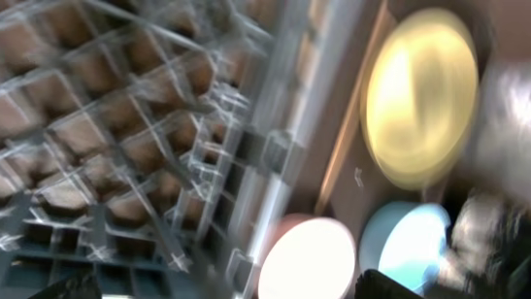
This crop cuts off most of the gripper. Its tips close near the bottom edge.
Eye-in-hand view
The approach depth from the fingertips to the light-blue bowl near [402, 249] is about 25.4 cm.
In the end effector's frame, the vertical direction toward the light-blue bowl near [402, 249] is down.
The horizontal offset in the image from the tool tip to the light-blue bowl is 23.2 cm right.
